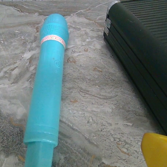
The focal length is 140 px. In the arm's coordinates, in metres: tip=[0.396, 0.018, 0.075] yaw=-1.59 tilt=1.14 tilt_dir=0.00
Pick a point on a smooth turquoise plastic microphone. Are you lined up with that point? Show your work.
Smooth turquoise plastic microphone: pixel (48, 84)
Where the gripper would land if it went straight down: (70, 162)
Gap right in the picture ≈ -0.022 m
Gap up in the picture ≈ 0.072 m
Picture right, in the arm's axes = (cos(yaw), sin(yaw)) = (cos(-1.59), sin(-1.59)) = (-0.019, -1.000)
Picture up, in the arm's axes = (-sin(yaw), cos(yaw)) = (1.000, -0.019)
Move = gap right * picture right + gap up * picture up = -0.022 * (-0.019, -1.000) + 0.072 * (1.000, -0.019) = (0.072, 0.021) m
Goal = tip + move = (0.396, 0.018) + (0.072, 0.021) = (0.468, 0.039) m
Distance to move = sqrt(0.072^2 + 0.021^2) = 0.075 m
Lined up (within 0.02 m)? 0.075 >= 0.02, so no
